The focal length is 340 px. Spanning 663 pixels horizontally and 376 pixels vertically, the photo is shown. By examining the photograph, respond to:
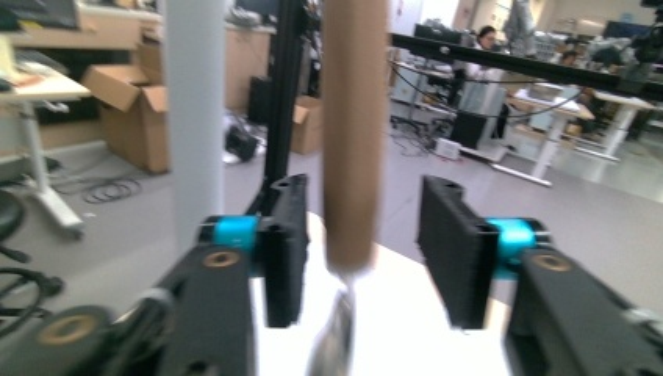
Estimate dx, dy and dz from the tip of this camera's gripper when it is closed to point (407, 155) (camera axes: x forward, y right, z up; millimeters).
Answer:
(2929, 680, 280)

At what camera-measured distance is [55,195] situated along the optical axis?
5.184ft

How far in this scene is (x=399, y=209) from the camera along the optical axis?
82.80 inches

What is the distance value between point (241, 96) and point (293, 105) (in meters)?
1.90

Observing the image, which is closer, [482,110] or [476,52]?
[476,52]

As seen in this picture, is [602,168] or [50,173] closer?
[50,173]

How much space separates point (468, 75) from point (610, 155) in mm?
2281

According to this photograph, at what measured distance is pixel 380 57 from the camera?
84mm

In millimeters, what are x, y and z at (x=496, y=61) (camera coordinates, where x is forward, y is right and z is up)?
(912, 450, 337)

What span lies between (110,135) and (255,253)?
245.4 cm

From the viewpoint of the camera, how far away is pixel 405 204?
7.099 ft

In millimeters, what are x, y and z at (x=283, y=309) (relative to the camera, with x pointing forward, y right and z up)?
(79, -11, -29)

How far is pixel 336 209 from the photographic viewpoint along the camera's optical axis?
95 mm

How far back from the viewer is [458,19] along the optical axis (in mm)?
4198

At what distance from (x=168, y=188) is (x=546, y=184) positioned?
298.6 cm

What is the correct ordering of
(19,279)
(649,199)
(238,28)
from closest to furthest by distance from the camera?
(19,279)
(238,28)
(649,199)

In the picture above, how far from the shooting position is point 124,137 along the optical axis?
1.99m

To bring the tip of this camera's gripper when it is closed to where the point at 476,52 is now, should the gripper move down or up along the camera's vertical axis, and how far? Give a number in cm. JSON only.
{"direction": "up", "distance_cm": 37.2}

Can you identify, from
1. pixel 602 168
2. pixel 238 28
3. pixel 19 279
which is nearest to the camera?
pixel 19 279

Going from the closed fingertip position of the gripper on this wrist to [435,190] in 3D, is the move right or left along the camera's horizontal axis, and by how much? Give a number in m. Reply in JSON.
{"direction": "right", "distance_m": 0.019}

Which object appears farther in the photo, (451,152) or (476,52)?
(451,152)

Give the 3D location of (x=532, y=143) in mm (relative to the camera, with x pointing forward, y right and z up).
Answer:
(4056, 2436, 518)

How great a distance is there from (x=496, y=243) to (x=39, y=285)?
1444 millimetres

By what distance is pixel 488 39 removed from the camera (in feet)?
11.64

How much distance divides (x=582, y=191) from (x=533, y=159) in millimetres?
709

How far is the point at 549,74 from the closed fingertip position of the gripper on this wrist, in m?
0.97

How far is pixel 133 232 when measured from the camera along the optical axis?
59.35 inches
